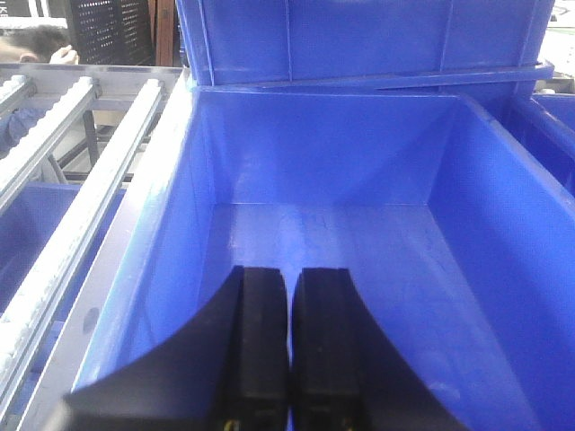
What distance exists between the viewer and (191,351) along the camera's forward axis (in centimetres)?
7.9

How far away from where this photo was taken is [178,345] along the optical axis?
0.264 feet

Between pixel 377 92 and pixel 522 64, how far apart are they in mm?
193

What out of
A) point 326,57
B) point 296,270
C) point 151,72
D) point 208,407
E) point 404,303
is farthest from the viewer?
point 151,72

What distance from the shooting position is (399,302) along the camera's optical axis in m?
0.496

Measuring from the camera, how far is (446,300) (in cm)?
50.0

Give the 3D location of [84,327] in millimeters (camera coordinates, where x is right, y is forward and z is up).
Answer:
(-172, 402, -118)

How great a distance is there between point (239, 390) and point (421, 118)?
1.809 feet

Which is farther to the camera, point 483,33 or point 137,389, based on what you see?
point 483,33

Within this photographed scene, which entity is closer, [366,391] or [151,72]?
[366,391]

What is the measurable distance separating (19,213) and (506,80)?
1002 mm

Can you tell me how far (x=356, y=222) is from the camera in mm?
608

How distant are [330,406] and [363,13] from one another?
0.537m

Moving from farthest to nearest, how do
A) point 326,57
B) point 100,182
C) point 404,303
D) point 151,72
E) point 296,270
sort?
1. point 151,72
2. point 100,182
3. point 326,57
4. point 296,270
5. point 404,303

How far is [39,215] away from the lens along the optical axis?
1.024 m

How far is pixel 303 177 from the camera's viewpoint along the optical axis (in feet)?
2.000

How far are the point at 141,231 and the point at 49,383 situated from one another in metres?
0.117

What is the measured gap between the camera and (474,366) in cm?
43.2

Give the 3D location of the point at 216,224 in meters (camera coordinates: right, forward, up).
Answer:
(-0.079, 0.591, -0.039)

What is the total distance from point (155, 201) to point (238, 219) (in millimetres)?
253

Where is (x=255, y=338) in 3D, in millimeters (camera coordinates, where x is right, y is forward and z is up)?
(-4, 89, -28)

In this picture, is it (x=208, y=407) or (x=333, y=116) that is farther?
(x=333, y=116)

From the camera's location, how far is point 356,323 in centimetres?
9.2
